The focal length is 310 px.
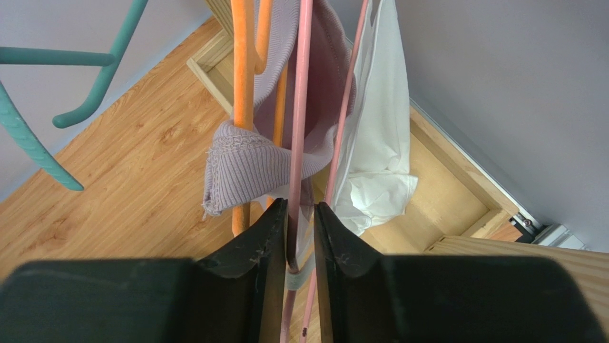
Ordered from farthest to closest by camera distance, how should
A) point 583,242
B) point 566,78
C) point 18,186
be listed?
1. point 18,186
2. point 583,242
3. point 566,78

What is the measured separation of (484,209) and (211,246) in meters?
0.470

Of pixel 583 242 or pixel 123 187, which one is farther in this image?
pixel 123 187

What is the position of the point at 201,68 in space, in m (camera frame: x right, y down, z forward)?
(-0.191, -0.195, 0.586)

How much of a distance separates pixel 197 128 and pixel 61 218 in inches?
13.74

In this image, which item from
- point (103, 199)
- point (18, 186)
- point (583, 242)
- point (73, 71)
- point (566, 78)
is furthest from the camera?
point (18, 186)

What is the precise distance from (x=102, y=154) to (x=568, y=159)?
0.788m

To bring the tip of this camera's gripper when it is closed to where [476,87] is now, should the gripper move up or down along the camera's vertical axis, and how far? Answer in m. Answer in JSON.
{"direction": "up", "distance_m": 0.124}

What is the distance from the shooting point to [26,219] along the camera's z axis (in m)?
0.651

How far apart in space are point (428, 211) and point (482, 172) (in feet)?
0.326

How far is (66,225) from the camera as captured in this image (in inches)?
24.82

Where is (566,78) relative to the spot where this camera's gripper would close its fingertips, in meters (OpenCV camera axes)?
(0.247, -0.102, 0.132)

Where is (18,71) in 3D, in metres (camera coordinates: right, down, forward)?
(-0.470, -0.165, 0.506)

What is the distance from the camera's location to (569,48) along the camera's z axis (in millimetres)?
260

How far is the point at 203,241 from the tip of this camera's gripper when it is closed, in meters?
0.472

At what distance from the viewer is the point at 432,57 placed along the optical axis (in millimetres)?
423

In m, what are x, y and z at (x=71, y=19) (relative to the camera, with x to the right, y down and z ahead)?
(-0.377, -0.248, 0.499)

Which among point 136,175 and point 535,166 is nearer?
point 535,166

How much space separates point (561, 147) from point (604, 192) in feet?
0.230

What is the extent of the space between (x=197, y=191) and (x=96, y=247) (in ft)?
0.783

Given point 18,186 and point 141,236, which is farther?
point 18,186

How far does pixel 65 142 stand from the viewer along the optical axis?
0.668 m

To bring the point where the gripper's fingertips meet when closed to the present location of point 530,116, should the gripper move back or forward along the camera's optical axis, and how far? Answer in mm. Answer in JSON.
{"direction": "forward", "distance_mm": 203}

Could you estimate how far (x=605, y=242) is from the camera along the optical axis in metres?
0.416

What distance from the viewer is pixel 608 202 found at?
356mm

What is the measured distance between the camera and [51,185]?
65.5cm

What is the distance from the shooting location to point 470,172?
458 millimetres
